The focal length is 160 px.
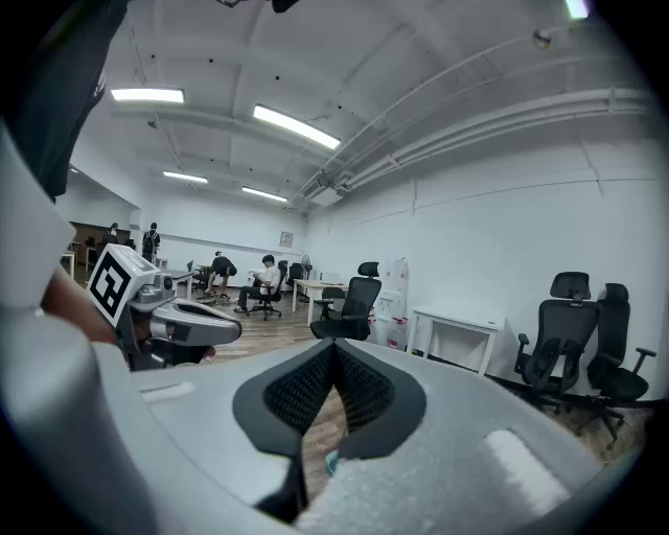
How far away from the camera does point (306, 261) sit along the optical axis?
4.39 meters

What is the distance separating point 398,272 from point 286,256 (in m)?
4.10

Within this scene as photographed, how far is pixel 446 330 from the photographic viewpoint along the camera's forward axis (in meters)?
1.56

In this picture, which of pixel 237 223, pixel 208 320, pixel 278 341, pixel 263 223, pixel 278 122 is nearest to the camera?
pixel 208 320

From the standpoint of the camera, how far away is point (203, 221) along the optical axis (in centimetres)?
381.9

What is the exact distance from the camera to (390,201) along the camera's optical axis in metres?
2.55

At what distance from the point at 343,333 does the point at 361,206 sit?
2636 mm

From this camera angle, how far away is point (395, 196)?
247.0 centimetres

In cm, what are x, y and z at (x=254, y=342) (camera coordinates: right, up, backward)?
(-104.5, -102.9, -177.1)

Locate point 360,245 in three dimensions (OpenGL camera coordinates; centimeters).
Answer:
(49.2, 35.4, -310.0)

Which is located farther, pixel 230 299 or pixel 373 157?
pixel 230 299

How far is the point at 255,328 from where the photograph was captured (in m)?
2.17

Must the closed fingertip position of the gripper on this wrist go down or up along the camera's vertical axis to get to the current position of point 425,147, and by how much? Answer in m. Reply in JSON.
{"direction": "up", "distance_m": 1.499}

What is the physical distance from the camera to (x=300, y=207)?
4917 millimetres

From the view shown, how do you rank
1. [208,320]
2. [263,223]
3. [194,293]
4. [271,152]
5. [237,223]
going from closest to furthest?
[208,320], [271,152], [194,293], [237,223], [263,223]

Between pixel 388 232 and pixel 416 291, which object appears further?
pixel 388 232

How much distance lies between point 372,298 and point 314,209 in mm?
4411

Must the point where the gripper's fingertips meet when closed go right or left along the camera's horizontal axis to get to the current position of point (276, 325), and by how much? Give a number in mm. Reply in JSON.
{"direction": "left", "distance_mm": 991}

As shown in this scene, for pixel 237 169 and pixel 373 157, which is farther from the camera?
pixel 237 169

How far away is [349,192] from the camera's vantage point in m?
3.60

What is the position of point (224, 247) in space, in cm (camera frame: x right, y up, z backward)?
(-341.7, 47.8, -422.8)

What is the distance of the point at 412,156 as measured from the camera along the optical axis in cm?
173.6

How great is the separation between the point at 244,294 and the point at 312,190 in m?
2.76

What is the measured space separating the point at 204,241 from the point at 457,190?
5956mm

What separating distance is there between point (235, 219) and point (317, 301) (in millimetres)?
4272

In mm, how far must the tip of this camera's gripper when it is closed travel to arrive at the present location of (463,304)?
2040

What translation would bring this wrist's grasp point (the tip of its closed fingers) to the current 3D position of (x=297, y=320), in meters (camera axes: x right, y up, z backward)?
(-0.729, -1.062, -2.781)
